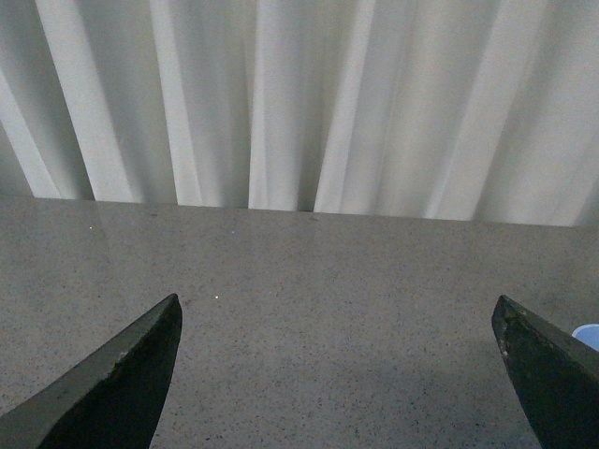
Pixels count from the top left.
(1) What planar nudge makes the fingers point straight at the blue cup @ 587,332 in centimetres? Number only. Count right and up as positive.
Solution: [24.4, -17.1]
(2) How far past the fingertips, in the pointing direction, is the blue cup @ 587,332 in centimetres? Number only.
Solution: 15.8
